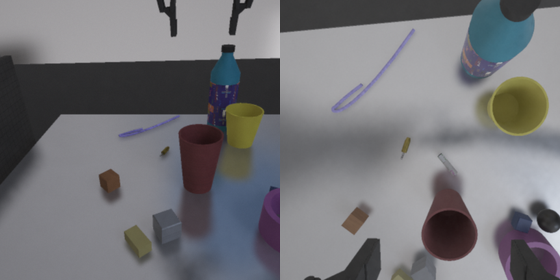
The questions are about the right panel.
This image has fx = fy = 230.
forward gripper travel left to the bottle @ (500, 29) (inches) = 3.4
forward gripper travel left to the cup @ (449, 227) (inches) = 8.5
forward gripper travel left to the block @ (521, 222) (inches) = 9.1
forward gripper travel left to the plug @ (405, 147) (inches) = 9.7
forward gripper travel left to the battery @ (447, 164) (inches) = 9.7
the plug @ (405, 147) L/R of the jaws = left
